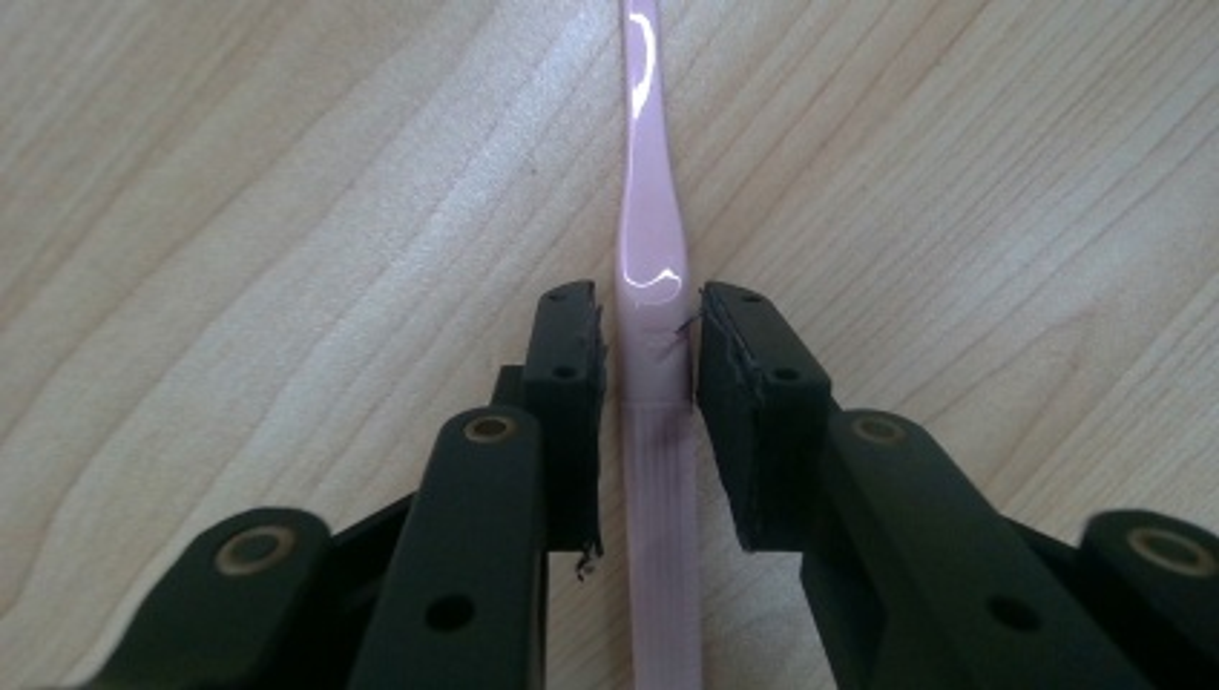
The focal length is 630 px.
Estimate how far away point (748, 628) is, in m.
0.123
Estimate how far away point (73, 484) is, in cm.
11.4
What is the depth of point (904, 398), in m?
0.118
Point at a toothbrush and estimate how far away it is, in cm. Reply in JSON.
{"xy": [654, 271], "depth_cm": 9.5}
